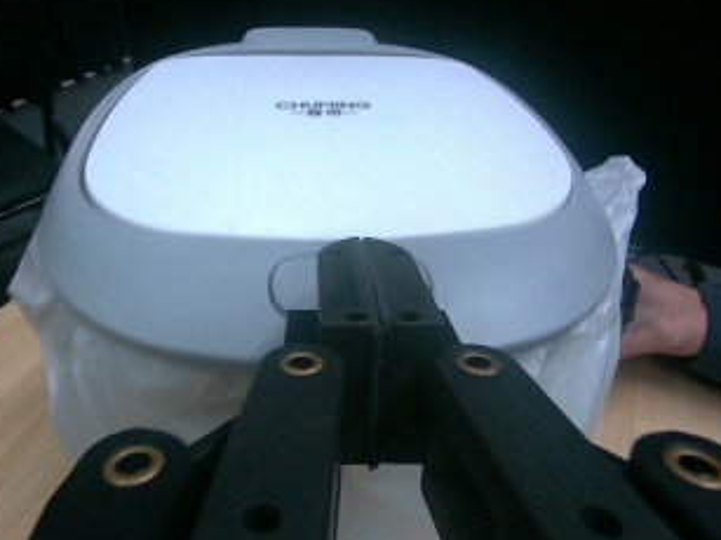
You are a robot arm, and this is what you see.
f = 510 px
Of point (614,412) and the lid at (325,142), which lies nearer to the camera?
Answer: The closer one is the lid at (325,142).
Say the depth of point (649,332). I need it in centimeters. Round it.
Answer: Point (649,332) sits about 40 centimeters away.
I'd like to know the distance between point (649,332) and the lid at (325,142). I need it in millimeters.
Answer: It comes to 328 millimeters.
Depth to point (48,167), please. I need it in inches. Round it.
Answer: I'd say 36 inches.
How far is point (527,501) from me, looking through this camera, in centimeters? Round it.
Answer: 5 centimeters or so.
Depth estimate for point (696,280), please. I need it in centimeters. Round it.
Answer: 44 centimeters or so.
